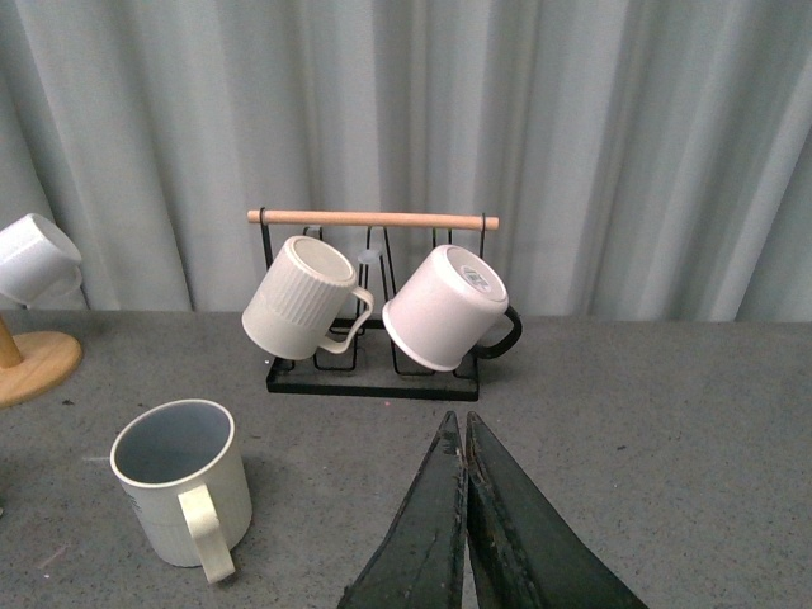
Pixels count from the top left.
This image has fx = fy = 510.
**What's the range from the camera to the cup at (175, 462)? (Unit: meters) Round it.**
It's about 0.40 meters away.

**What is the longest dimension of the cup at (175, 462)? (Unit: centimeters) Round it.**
It's about 12 centimeters long.

